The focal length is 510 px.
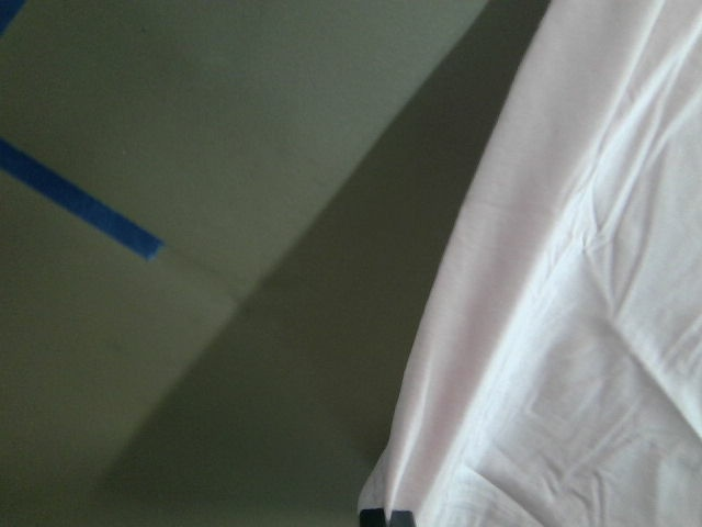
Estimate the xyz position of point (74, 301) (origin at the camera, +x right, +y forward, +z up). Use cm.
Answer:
(-12.0, 22.0, -1.5)

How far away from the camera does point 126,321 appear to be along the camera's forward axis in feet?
0.74

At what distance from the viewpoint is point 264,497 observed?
259 mm

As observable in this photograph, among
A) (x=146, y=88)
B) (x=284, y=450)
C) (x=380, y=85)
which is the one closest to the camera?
(x=146, y=88)

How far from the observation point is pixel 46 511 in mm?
235

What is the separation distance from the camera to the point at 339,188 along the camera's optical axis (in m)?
0.23

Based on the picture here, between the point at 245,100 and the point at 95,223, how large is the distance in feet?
0.27

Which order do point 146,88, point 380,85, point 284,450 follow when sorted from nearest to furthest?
point 146,88 < point 380,85 < point 284,450

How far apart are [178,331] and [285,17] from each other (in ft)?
0.47

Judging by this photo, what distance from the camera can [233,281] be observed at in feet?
0.77

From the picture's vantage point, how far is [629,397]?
0.27 meters

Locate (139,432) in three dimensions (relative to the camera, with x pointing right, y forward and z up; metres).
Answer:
(-0.099, 0.238, -0.077)

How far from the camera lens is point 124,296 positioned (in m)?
0.22

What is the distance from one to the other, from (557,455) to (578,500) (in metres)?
0.03

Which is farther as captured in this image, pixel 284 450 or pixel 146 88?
pixel 284 450

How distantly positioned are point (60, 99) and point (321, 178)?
11.0 centimetres

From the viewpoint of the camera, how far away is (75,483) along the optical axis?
23.6 centimetres

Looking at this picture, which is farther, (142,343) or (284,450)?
(284,450)

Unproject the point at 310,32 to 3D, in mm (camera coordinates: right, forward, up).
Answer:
(-17, 218, 100)

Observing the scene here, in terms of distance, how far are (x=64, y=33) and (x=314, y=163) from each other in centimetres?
11.0

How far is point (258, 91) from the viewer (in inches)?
8.60

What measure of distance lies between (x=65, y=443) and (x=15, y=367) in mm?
41
